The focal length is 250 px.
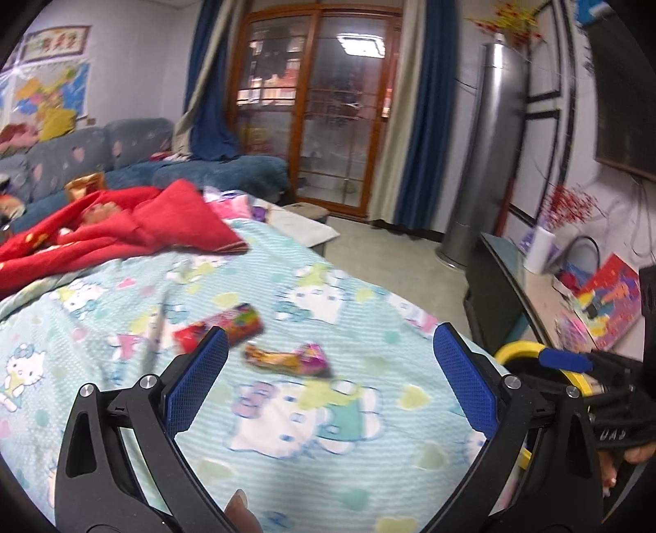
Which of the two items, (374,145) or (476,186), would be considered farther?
(374,145)

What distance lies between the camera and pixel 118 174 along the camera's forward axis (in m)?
1.550

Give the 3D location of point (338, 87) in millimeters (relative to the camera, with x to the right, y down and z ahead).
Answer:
(103, -1664, 2014)

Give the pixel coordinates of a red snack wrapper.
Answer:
(224, 326)

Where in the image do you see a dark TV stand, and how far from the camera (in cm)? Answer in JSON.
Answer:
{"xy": [500, 287], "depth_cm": 86.7}

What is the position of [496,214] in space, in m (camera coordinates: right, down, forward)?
(1.284, -0.358, 1.592)

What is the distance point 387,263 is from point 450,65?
5.564ft

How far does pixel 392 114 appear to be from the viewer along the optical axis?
1.671m

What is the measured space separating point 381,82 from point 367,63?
0.271 m

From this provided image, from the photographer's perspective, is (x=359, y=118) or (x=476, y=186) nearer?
(x=476, y=186)

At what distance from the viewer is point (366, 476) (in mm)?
138

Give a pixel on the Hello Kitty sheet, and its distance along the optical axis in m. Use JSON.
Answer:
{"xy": [369, 328], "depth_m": 0.295}

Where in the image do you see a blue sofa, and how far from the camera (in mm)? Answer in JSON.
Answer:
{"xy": [123, 152], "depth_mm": 1734}

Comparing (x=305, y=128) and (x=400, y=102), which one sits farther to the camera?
(x=305, y=128)

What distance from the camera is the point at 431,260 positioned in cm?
181.6

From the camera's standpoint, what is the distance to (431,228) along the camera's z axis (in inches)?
83.24

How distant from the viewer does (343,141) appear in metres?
2.232

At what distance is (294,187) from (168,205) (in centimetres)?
222.2

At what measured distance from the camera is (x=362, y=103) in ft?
6.649

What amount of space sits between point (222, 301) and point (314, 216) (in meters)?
1.348

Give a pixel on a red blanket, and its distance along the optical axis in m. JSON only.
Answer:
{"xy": [123, 230], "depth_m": 0.327}

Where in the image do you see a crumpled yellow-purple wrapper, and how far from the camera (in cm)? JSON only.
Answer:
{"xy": [287, 359], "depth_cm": 22.1}

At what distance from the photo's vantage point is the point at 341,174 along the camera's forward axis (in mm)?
2378
